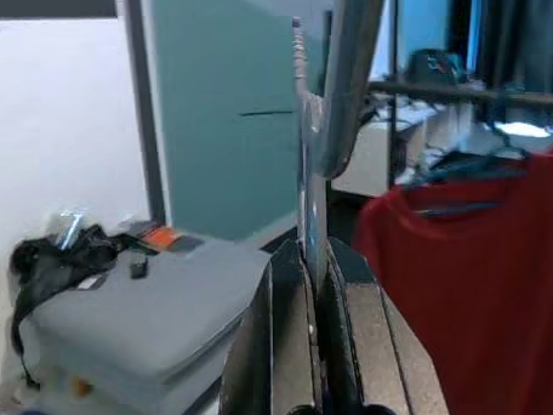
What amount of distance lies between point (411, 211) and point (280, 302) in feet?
1.743

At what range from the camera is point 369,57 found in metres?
0.062

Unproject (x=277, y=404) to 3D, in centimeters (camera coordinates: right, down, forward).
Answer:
(0.0, 2.7, 6.8)

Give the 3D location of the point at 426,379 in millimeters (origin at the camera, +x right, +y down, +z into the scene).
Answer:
(21, 24, 72)

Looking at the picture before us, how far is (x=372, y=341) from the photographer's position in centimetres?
7.5

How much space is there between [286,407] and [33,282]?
1217 millimetres

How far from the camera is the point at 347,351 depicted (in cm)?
7.5

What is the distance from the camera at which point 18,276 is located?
1192 mm

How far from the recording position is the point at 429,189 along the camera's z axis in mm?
581

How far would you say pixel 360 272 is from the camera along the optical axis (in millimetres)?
87

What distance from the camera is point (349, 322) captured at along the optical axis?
78mm

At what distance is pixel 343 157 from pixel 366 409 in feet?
0.126

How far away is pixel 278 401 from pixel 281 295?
0.74 inches

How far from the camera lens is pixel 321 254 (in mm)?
90

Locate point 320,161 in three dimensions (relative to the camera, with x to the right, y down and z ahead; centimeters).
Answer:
(0.8, -0.8, 8.5)

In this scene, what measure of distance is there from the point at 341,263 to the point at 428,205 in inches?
20.72

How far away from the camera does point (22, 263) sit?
46.32 inches
